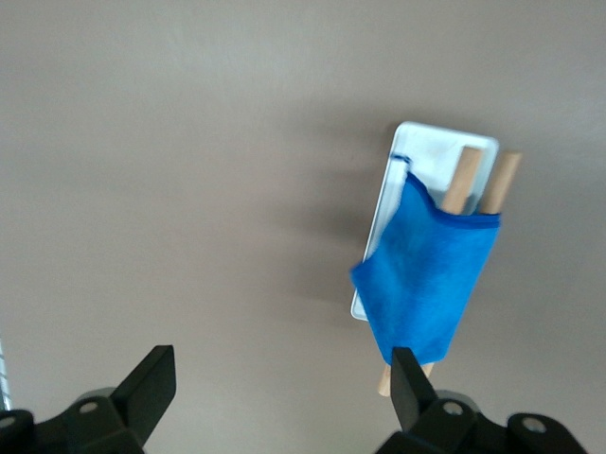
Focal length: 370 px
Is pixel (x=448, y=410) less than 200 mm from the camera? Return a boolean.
True
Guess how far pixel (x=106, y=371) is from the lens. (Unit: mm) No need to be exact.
529 mm.
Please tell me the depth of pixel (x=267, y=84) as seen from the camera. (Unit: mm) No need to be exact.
384 mm.
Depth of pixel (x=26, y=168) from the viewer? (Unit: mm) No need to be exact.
435 mm.
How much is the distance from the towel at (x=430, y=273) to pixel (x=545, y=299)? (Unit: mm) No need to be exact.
232 mm.
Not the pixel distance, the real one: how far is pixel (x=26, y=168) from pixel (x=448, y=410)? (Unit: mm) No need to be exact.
517 mm.
